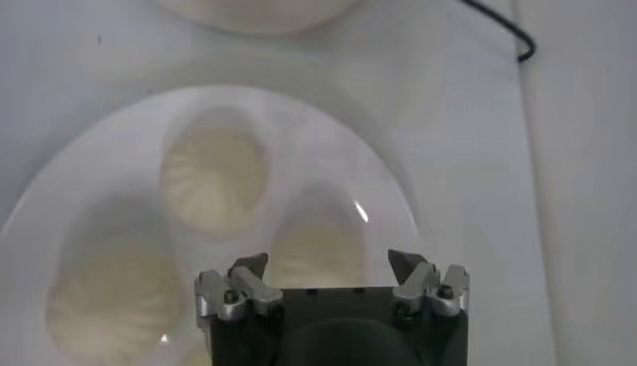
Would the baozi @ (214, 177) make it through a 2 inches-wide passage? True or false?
false
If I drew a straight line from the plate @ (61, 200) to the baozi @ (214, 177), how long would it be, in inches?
4.2 inches
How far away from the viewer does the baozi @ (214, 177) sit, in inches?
10.7 inches
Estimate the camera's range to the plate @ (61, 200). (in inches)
9.1 inches
